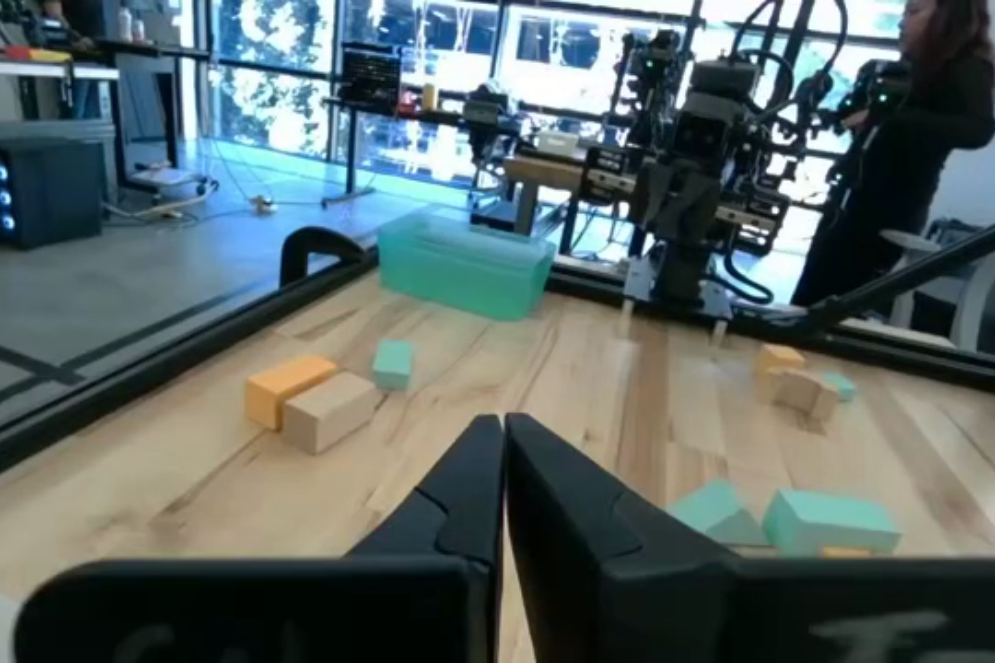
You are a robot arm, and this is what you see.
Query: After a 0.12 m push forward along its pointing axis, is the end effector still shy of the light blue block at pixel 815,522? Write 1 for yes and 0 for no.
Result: 1
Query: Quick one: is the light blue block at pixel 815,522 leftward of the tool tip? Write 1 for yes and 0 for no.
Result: 0
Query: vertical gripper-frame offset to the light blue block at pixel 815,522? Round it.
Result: down by 0.16 m
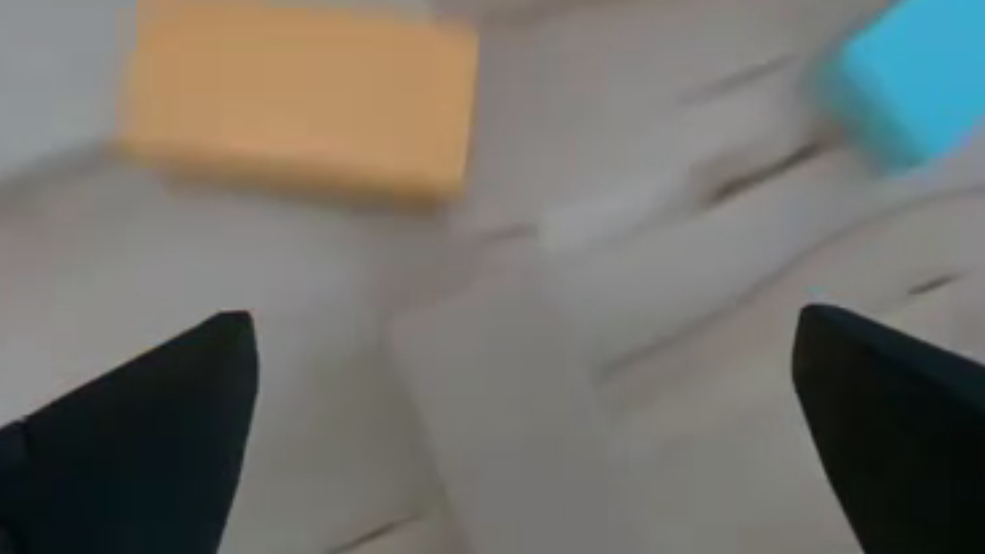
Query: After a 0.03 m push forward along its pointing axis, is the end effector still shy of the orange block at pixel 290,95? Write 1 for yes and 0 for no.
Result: 1
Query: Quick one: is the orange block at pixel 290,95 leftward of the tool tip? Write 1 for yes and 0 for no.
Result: 1
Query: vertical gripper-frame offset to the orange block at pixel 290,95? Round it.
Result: up by 0.02 m
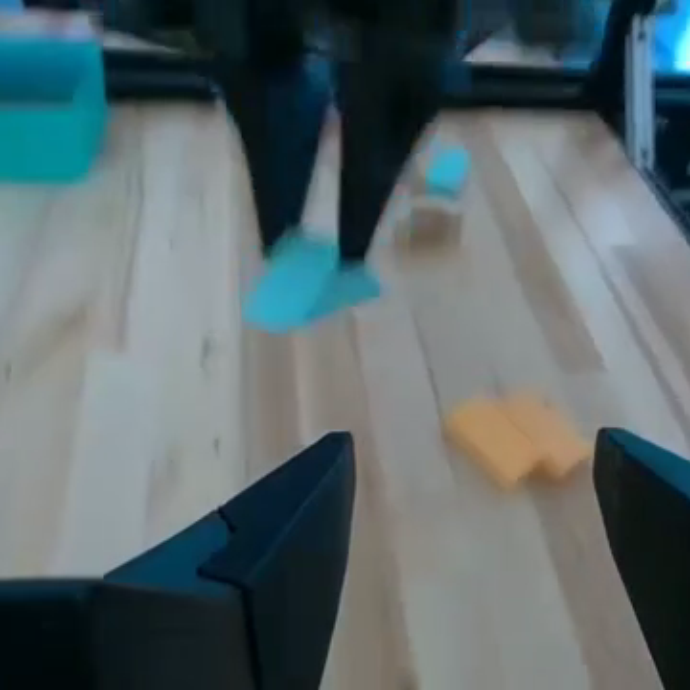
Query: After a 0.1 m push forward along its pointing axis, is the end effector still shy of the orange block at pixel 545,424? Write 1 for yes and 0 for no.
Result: 1
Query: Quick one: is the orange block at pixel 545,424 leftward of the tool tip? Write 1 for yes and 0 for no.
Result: 0
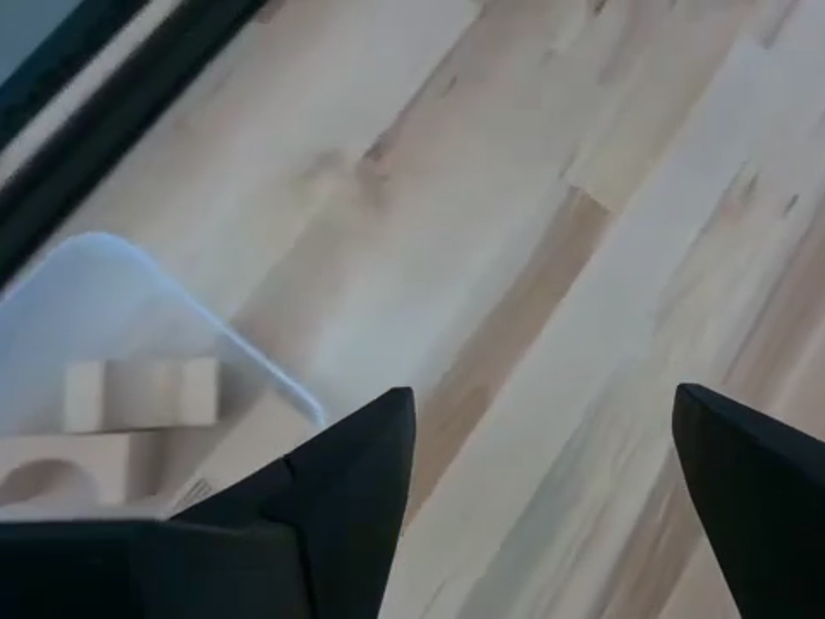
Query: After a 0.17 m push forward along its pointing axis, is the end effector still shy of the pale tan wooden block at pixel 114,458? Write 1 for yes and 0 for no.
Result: 0
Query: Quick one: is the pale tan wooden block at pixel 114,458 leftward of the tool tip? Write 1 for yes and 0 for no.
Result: 1
